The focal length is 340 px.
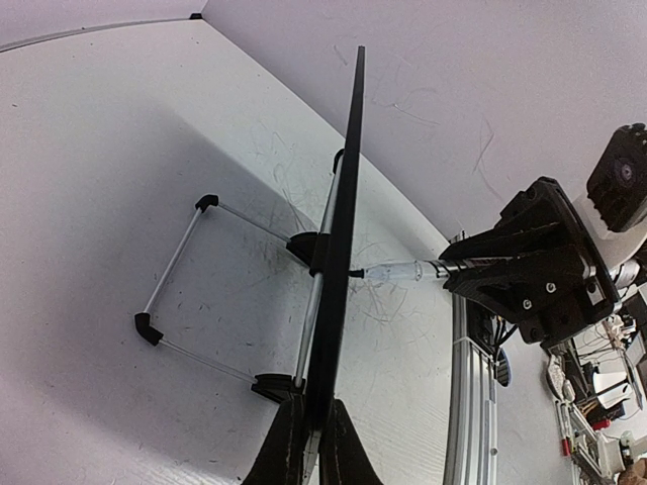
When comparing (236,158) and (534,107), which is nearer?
(236,158)

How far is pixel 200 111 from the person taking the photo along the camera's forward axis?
417 millimetres

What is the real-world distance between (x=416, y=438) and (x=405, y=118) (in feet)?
1.794

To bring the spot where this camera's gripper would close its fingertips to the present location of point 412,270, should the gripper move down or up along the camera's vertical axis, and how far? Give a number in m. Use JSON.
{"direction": "up", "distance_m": 0.036}

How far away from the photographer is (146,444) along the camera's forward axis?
177 millimetres

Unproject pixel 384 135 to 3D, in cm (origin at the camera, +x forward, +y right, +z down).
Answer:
(65.6, 13.9, -19.9)

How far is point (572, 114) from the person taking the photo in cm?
50.6

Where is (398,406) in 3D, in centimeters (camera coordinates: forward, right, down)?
(33.8, 9.2, 18.6)

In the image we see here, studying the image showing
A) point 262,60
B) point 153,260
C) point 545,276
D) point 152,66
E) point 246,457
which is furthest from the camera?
point 262,60

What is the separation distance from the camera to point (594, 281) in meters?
0.158

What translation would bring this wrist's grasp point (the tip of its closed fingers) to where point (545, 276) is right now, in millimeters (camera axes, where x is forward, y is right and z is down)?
(61, 123, -30)

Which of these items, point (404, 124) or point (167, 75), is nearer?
point (167, 75)

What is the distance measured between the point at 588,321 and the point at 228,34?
0.771m

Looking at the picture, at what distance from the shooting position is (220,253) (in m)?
0.313

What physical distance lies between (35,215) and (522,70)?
2.398 ft

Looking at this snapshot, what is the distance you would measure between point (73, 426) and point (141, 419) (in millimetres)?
47

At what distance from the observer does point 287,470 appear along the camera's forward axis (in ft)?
0.191

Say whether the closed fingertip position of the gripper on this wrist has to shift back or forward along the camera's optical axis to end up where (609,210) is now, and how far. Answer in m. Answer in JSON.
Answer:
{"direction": "forward", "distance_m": 0.042}

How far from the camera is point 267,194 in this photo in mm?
405

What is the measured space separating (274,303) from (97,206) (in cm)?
18.3

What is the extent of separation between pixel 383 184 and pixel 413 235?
0.117 meters

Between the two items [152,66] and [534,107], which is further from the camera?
[534,107]

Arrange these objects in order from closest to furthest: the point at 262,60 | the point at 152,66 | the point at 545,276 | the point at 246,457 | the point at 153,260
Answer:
the point at 545,276, the point at 246,457, the point at 153,260, the point at 152,66, the point at 262,60

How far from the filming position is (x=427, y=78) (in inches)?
22.72

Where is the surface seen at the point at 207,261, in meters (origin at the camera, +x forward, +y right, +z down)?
(0.298, -0.096, 0.022)

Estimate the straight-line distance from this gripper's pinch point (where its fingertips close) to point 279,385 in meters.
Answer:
0.180

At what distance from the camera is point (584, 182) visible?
559 mm
